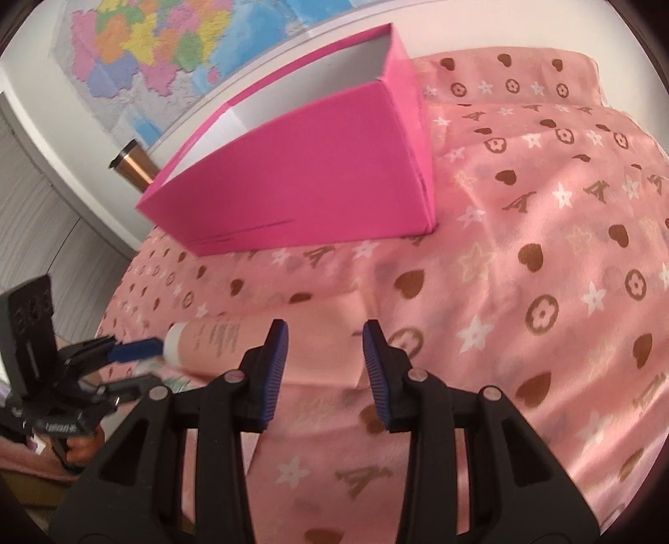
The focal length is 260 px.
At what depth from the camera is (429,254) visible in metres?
0.148

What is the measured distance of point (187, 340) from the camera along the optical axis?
0.553ft

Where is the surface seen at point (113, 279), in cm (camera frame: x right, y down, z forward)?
(-122.3, 9.6, 112.5)

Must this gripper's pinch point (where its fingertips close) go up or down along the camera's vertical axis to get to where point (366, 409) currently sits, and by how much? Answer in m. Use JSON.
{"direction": "down", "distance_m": 0.038}

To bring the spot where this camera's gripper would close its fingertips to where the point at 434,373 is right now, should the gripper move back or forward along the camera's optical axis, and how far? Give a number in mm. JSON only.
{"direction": "back", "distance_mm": 19}

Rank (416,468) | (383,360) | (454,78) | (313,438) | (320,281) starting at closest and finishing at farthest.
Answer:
(416,468) < (383,360) < (313,438) < (320,281) < (454,78)

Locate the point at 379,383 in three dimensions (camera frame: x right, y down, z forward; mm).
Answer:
(19, 42, 81)

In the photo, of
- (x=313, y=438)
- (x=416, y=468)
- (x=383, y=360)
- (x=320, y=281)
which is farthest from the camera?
(x=320, y=281)

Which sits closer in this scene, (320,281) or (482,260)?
(482,260)

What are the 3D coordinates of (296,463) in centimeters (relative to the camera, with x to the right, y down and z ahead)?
(-1.5, 11.1, 11.0)

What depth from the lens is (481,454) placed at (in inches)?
1.85

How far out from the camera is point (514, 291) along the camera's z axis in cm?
10.9

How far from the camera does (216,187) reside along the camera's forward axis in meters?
0.172

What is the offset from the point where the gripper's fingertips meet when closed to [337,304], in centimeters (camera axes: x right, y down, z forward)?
(0.7, -1.2, 2.2)

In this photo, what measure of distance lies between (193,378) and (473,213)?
0.229 m

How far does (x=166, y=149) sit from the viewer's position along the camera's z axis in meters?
0.541

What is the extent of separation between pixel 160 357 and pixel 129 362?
0.110ft

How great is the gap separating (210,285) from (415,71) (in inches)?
13.91

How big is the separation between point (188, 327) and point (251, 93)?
0.345m

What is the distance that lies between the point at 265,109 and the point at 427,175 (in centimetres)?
31.8

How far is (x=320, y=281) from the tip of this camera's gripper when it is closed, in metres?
0.059

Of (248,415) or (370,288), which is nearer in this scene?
(248,415)

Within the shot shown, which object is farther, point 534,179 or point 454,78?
point 454,78

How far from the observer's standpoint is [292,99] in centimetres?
32.6

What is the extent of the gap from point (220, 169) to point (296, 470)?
0.625ft

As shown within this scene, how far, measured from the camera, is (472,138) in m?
0.187

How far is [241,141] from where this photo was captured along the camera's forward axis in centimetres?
13.0
